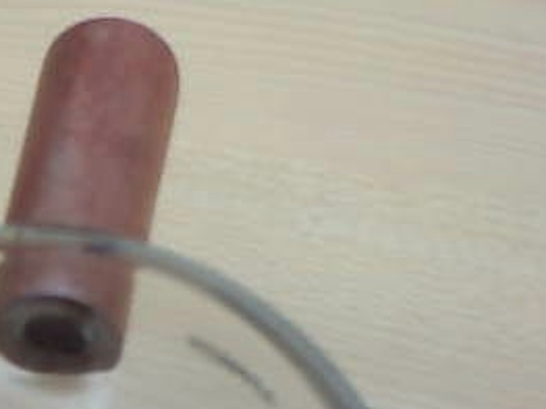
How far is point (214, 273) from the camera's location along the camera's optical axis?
17.1 centimetres

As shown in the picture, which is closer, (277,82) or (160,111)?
(160,111)

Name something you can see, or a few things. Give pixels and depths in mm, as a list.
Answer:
- little reddish-brown handle stub (84, 198): 97 mm

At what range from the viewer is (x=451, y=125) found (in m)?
0.221

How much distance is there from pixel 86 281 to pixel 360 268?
9.9cm

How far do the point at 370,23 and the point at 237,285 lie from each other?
0.105 m

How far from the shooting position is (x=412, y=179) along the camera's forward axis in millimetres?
204

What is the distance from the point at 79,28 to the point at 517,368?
10.0 centimetres

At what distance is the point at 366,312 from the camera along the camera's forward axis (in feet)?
0.572

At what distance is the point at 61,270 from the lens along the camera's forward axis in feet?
0.291

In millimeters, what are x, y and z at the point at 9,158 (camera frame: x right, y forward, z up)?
(-54, 189, 9)

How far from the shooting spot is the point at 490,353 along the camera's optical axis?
17.2 centimetres

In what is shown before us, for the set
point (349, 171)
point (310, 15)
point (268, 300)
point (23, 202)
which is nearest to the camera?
point (23, 202)

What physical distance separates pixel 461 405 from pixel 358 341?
0.063 ft

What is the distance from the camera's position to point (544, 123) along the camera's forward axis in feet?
0.744

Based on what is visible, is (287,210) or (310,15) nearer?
(287,210)

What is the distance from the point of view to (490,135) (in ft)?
0.722

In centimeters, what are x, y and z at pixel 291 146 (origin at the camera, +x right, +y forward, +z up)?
(0.4, 20.6, 1.3)
